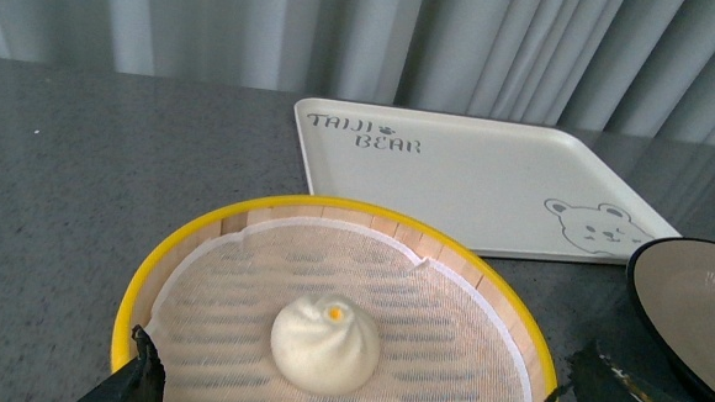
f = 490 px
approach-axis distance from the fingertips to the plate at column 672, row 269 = 26.3 centimeters
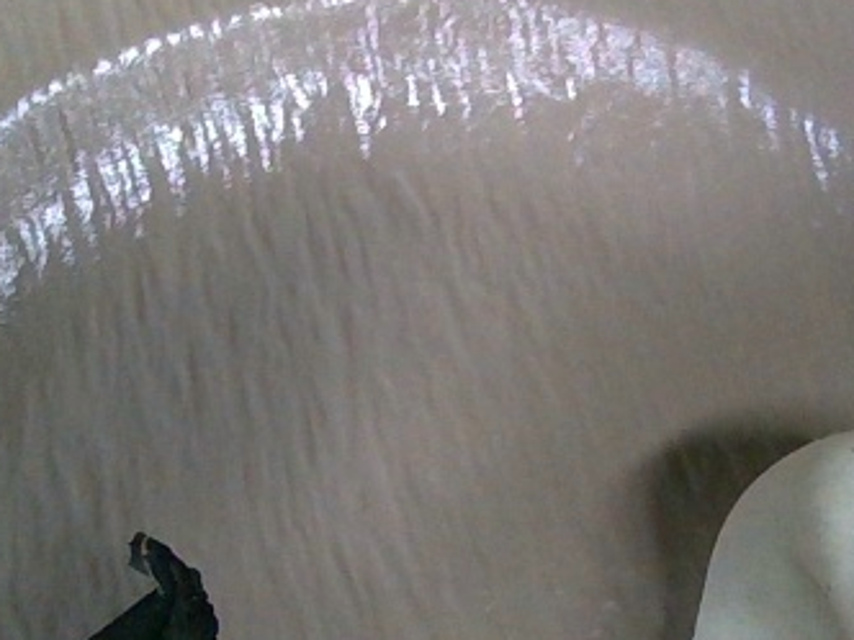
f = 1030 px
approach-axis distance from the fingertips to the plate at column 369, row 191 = 5.7 centimeters
